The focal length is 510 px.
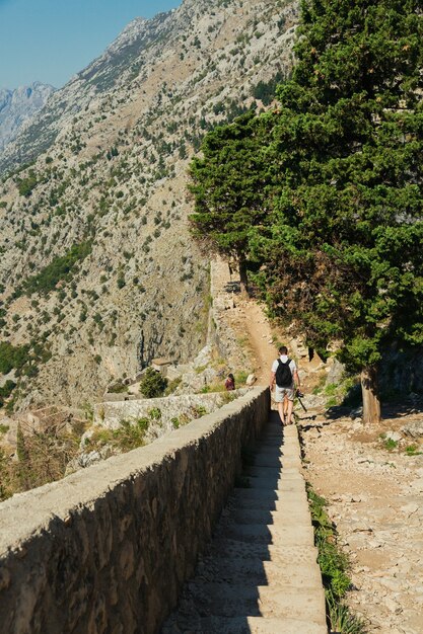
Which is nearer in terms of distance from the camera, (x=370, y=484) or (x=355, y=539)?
(x=355, y=539)

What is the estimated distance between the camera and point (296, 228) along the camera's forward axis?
12281 mm

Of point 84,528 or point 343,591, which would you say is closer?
point 84,528

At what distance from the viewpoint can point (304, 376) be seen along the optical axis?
71.7 feet

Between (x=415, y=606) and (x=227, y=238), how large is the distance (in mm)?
25855

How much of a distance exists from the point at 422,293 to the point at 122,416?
15.6 meters

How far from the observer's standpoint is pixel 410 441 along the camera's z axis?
34.8 ft

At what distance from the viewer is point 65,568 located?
2.15 metres

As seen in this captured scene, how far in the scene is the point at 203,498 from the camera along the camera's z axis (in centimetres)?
479

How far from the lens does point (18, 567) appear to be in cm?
183

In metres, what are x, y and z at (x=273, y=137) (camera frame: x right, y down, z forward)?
(1.49, -4.32, 12.34)

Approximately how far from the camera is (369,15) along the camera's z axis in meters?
11.7

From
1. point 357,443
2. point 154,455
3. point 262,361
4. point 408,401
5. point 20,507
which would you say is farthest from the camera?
point 262,361

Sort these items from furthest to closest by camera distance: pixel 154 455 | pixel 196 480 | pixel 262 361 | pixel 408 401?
1. pixel 262 361
2. pixel 408 401
3. pixel 196 480
4. pixel 154 455

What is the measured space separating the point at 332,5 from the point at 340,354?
8.21 metres

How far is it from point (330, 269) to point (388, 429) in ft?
12.5

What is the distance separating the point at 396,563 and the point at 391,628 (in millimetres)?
1328

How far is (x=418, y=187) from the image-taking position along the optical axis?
35.9 feet

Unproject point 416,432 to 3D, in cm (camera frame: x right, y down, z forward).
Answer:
(429, 243, 1074)

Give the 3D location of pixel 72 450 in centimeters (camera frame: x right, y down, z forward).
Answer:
(-605, 580, 2234)

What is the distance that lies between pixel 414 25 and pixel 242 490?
10.7m

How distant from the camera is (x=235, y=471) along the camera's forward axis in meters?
6.93

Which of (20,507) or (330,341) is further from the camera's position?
(330,341)
